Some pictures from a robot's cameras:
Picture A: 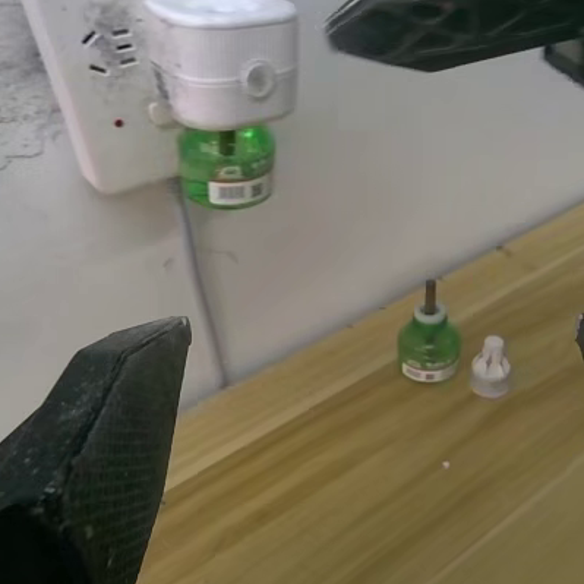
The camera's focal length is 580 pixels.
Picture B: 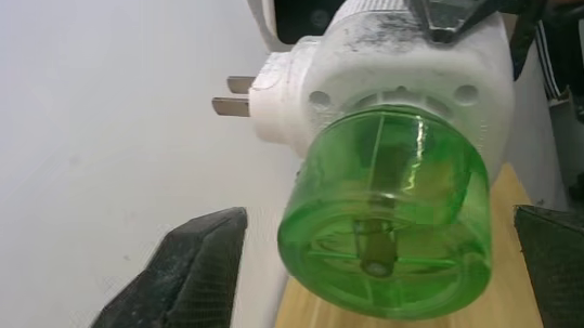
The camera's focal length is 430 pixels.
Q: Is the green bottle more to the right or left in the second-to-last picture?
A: Right.
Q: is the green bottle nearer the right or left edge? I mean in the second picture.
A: Right.
